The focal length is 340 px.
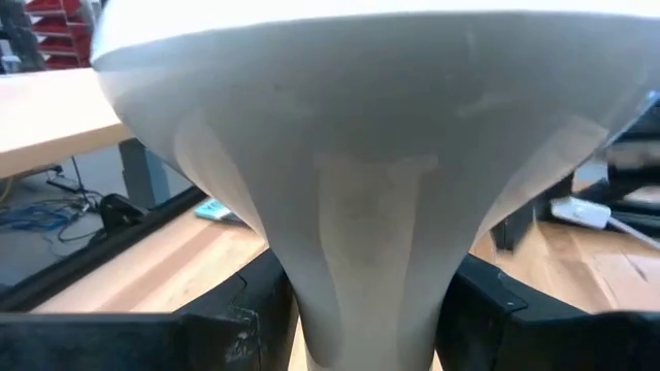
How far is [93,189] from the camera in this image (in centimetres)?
233.3

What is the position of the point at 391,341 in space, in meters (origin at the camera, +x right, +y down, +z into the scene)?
(0.013, 0.034, 0.075)

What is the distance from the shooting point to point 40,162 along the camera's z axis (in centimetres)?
38.0

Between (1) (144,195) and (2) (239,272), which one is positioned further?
(1) (144,195)

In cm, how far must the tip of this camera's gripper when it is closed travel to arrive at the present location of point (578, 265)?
37.5

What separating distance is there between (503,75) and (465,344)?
0.058 m

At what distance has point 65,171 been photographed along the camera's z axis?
243.3 centimetres

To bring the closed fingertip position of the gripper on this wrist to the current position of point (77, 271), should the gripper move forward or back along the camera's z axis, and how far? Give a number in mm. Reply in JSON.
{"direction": "forward", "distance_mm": 228}

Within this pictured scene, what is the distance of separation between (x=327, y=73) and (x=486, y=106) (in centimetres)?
2.2

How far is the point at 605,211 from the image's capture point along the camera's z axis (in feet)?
1.340

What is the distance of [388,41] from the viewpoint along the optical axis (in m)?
0.039

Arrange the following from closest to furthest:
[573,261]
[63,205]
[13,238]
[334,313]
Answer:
[334,313], [573,261], [13,238], [63,205]

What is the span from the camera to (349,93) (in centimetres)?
4.3

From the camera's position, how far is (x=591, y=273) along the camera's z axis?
356 millimetres

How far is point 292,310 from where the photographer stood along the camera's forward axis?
8.3 cm

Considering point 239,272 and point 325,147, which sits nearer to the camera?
point 325,147

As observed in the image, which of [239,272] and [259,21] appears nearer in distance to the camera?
[259,21]

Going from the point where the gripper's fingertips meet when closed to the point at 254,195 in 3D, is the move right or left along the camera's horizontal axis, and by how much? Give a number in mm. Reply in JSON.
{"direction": "left", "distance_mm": 24}

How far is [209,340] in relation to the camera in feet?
0.126

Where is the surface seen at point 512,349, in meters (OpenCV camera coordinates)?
(0.031, 0.028, 0.058)

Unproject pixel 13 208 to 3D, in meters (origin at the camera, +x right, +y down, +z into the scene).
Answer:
(-2.008, 0.127, 2.082)

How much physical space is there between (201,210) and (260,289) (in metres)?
0.426

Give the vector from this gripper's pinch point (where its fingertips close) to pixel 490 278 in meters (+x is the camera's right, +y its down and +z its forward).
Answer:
(0.024, 0.000, -0.039)

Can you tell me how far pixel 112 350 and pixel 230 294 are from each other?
2.8cm

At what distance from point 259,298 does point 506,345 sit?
46mm

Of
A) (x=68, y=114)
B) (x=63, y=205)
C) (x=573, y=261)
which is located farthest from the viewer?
(x=63, y=205)

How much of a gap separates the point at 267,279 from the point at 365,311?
0.071 feet
